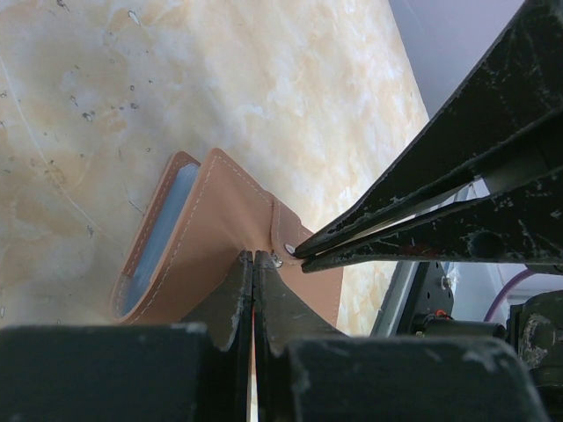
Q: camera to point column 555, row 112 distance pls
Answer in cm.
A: The depth is 7.5 centimetres.
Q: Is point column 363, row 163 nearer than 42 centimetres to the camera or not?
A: yep
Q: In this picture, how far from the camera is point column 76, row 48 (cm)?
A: Somewhere near 13.4 centimetres.
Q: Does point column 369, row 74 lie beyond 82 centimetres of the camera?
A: nope
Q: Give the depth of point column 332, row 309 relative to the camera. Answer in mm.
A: Its depth is about 191 millimetres.
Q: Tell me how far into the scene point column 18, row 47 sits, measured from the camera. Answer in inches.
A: That's 4.7 inches.
